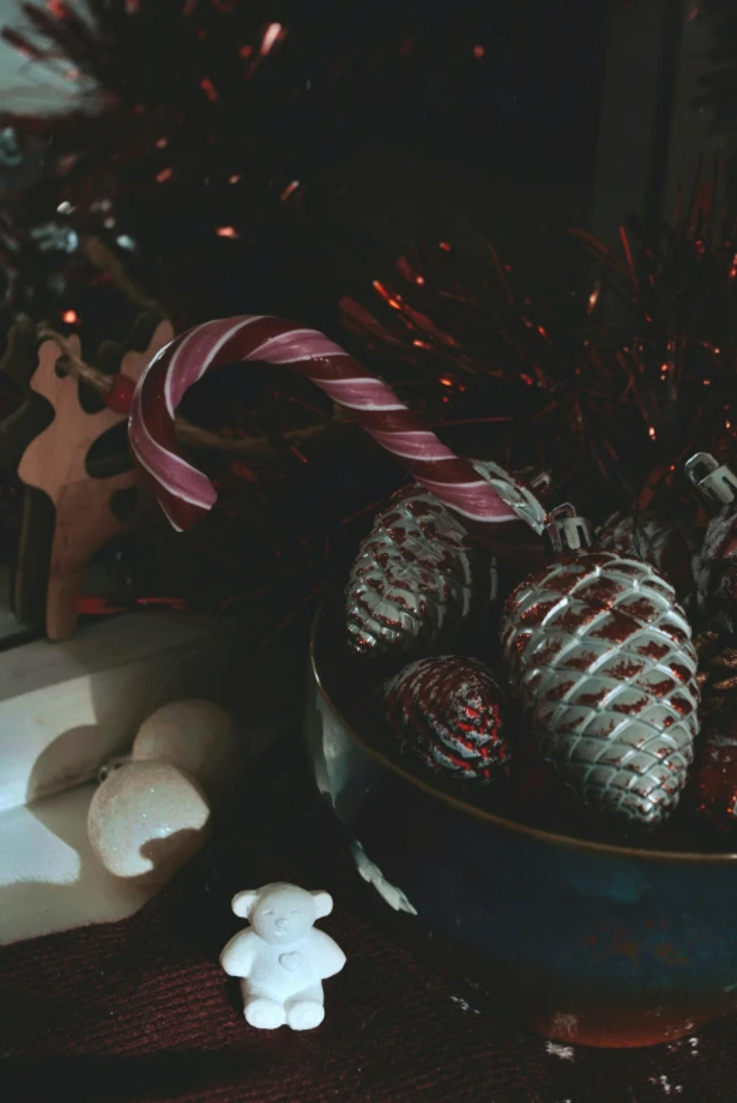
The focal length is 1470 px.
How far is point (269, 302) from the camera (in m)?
0.61
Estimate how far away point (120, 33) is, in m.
0.58
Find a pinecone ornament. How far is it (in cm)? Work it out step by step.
Pixel: (606, 680)
Edge pixels: (567, 553), (648, 824)
Apparent span = √((648 - 567)² + (824 - 553)²) = 283 px
True span ≈ 7.0 cm
Depth = focal length × true span / apparent span = 1470 × 7.0 / 283 = 36.4 cm
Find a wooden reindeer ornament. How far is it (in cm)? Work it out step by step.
Pixel: (73, 476)
Edge pixels: (57, 639), (76, 337)
Apparent span = √((76 - 57)² + (639 - 337)²) = 303 px
True span ≈ 10.9 cm
Depth = focal length × true span / apparent span = 1470 × 10.9 / 303 = 52.9 cm
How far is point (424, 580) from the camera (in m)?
0.42
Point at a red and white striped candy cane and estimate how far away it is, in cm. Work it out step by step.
Pixel: (324, 374)
Edge pixels: (141, 380), (527, 529)
Apparent span = √((527 - 141)² + (529 - 380)²) = 414 px
True span ≈ 11.5 cm
Depth = focal length × true span / apparent span = 1470 × 11.5 / 414 = 40.8 cm
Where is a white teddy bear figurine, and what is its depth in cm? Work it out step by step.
Pixel: (282, 955)
Edge pixels: (278, 882), (283, 1024)
Apparent span = √((283 - 278)² + (1024 - 882)²) = 142 px
True span ≈ 3.8 cm
Depth = focal length × true span / apparent span = 1470 × 3.8 / 142 = 39.3 cm
